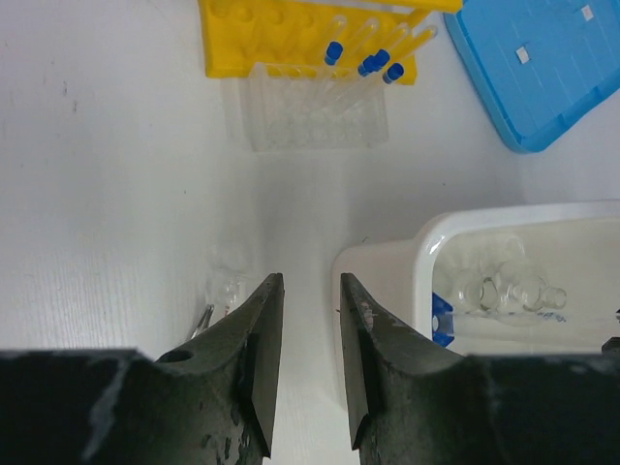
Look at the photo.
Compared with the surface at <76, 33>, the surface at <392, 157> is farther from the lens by 11.1 centimetres.
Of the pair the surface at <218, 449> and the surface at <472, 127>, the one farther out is the surface at <472, 127>.
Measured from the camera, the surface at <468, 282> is 38.9 centimetres away.
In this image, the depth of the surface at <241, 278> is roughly 36.1 centimetres.
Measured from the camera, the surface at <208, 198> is 35.3 centimetres away.
